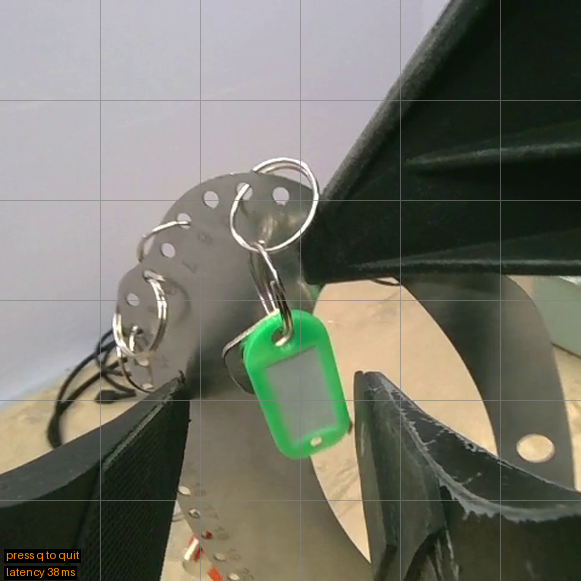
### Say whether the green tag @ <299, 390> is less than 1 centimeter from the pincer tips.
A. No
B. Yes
A. No

